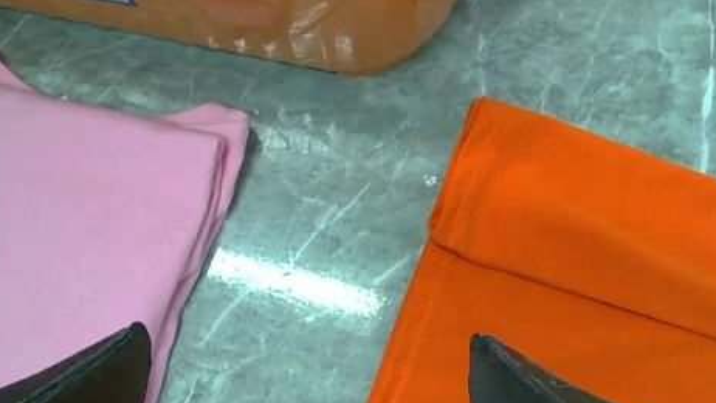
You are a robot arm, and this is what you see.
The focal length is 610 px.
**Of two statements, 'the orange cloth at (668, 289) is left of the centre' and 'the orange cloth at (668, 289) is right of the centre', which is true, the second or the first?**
the second

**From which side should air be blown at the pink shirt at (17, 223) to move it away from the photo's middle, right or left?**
right

